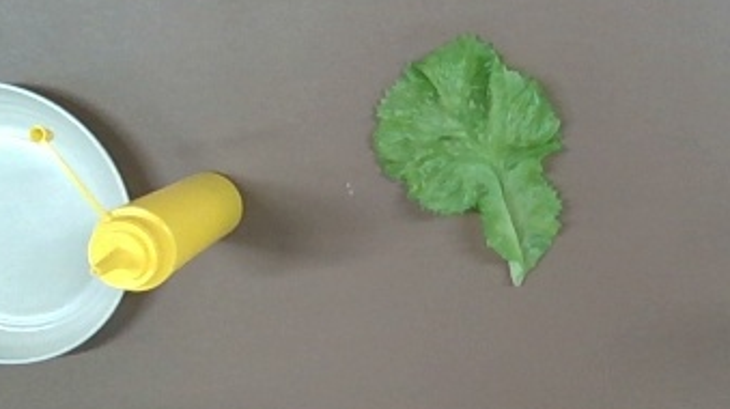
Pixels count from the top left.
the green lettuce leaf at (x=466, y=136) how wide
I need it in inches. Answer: about 5.6 inches
